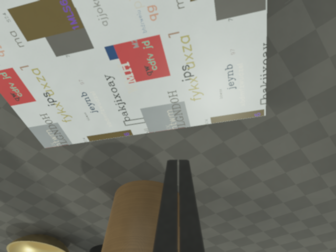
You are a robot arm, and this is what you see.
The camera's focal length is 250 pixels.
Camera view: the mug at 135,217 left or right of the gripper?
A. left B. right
A. left
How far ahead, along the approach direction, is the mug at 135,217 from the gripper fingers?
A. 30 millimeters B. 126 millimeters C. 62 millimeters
C. 62 millimeters
